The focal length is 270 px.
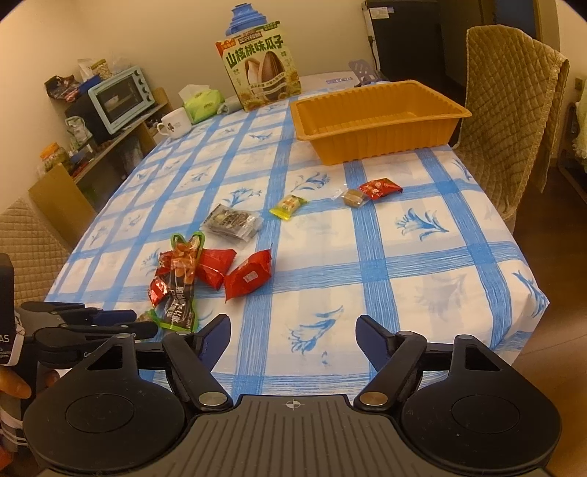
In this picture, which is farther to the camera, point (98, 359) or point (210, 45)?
point (210, 45)

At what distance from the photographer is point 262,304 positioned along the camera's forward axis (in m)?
0.27

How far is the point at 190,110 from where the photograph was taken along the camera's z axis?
2.681 ft

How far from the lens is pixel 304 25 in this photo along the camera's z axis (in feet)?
3.40

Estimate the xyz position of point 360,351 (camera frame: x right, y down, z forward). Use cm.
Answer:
(5.5, 8.2, 21.5)

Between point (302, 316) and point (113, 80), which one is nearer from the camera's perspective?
point (302, 316)

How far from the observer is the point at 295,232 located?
0.33 meters

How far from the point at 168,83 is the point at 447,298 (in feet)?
5.93

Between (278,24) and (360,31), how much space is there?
750mm

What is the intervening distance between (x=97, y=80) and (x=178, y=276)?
1473mm

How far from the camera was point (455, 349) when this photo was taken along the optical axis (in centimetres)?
7.4

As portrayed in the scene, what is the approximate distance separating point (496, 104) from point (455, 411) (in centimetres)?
97.4

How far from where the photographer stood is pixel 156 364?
0.253 ft

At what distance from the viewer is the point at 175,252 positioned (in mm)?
293

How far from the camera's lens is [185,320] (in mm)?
267

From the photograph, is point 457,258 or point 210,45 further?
point 210,45

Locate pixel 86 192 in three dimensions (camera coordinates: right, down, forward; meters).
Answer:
(-1.192, -0.350, 1.212)
